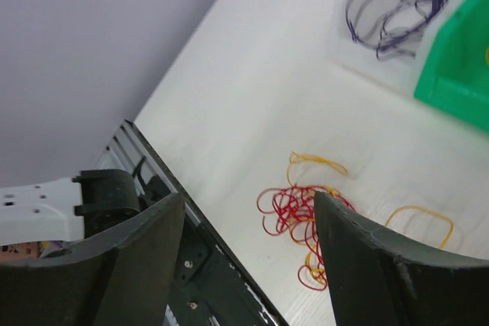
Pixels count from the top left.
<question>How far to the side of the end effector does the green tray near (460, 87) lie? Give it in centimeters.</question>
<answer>right by 18.3cm</answer>
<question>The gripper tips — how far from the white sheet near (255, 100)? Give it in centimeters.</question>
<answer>32.2cm</answer>
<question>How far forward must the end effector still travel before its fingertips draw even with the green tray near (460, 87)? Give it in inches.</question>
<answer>5.1in</answer>
